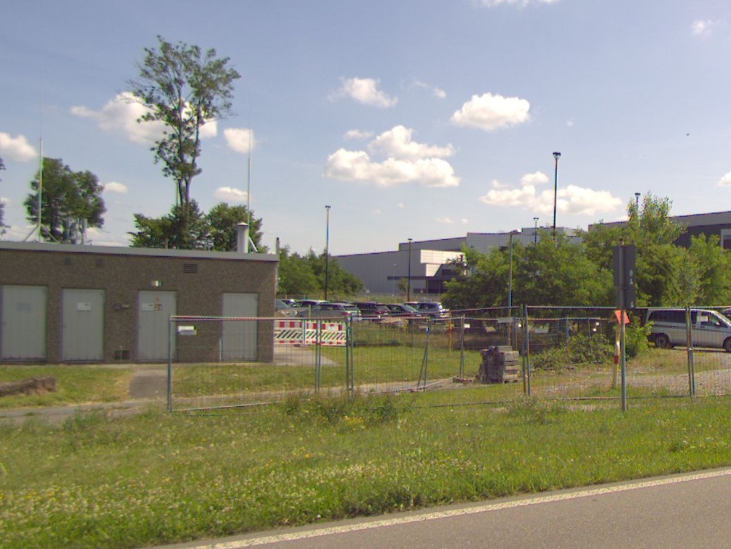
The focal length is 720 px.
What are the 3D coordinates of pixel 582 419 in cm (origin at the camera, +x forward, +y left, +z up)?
(908, -285, -184)

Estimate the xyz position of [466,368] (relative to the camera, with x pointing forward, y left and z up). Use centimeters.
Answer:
(2439, -349, -311)

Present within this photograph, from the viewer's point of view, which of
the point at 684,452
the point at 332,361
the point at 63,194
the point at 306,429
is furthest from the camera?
the point at 63,194

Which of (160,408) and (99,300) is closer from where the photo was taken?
(160,408)

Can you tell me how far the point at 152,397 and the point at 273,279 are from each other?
1006cm

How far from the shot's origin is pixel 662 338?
29028mm

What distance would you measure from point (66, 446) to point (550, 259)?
1011 inches

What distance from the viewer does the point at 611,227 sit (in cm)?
3687

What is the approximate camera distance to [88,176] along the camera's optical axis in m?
76.2

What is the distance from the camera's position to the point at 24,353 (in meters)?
22.5

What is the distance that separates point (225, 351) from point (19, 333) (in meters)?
5.48

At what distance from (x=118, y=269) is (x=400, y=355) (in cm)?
899

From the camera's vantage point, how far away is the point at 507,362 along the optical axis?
72.7 feet

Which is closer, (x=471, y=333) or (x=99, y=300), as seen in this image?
(x=99, y=300)

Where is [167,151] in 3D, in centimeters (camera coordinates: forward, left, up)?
(7368, 1820, 1114)

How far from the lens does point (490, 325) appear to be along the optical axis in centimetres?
3653

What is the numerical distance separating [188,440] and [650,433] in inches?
204

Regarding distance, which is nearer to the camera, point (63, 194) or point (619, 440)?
point (619, 440)

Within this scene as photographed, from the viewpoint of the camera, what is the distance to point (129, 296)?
23.1 m

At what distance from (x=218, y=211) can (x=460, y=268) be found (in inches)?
1681

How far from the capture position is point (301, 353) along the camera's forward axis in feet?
82.4

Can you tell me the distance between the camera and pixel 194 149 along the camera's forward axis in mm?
72469

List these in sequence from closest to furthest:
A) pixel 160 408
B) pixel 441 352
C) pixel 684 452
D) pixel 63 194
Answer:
pixel 684 452
pixel 160 408
pixel 441 352
pixel 63 194
